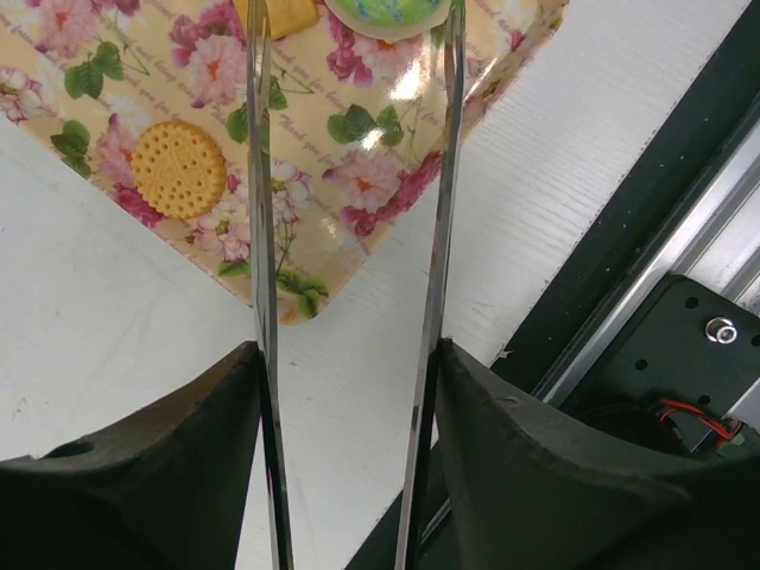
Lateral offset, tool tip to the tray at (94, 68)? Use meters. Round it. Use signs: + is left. 0.13
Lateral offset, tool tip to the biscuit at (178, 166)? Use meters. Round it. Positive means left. 0.09
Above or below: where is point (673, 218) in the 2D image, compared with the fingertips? above
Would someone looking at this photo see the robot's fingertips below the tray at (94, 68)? yes
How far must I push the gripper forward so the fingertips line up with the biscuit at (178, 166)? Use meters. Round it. 0.13
